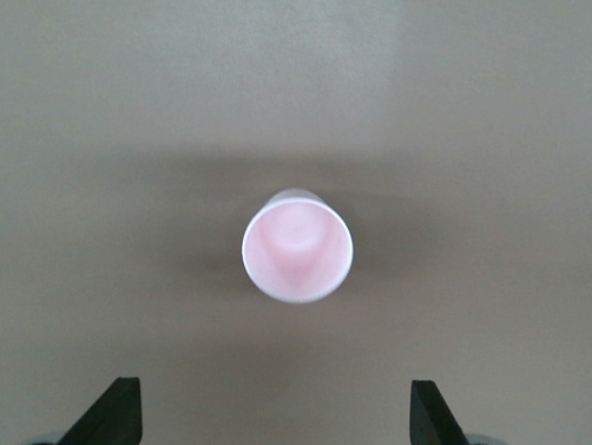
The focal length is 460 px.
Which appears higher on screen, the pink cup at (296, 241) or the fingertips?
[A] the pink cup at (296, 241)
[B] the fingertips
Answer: [A] the pink cup at (296, 241)
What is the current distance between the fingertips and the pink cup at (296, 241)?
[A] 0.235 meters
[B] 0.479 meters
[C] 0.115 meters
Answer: [A] 0.235 meters
